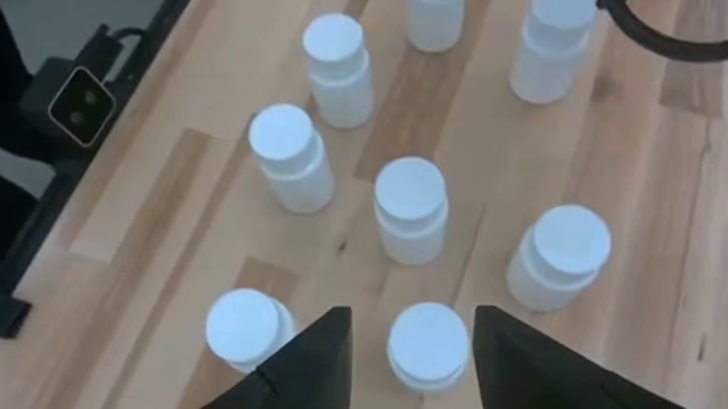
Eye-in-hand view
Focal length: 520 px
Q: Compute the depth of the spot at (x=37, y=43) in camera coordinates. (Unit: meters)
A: 1.637
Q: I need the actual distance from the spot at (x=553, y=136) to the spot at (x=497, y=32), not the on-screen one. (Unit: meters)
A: 0.095
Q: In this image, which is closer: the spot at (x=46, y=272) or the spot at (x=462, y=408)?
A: spot at (x=462, y=408)
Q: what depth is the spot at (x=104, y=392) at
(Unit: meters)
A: 0.305
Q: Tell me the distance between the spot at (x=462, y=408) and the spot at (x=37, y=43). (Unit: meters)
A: 1.834
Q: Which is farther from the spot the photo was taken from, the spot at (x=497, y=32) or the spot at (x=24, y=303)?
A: spot at (x=497, y=32)
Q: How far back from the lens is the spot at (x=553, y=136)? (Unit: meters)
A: 0.348
